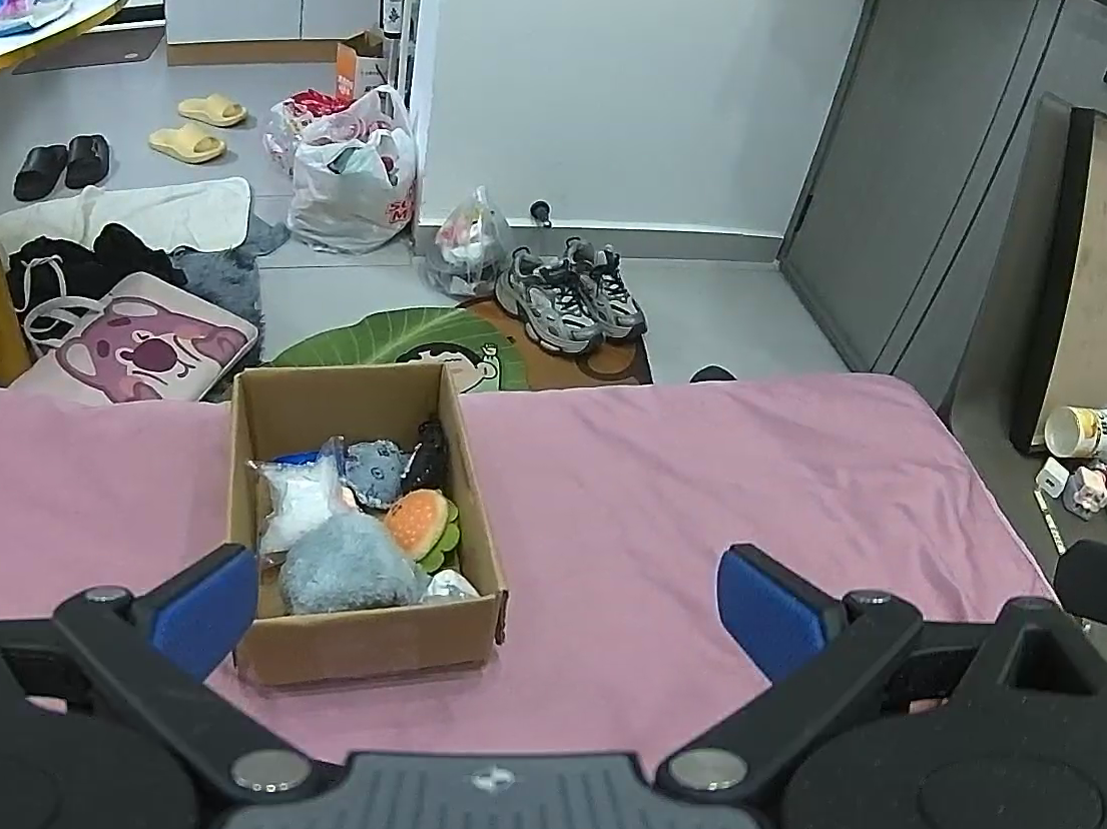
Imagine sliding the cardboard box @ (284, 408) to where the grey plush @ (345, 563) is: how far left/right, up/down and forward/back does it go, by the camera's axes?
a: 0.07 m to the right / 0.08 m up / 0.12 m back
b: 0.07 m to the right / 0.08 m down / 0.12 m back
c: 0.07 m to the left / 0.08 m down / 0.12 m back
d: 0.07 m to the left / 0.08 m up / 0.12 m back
b
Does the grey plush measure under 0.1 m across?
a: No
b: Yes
b
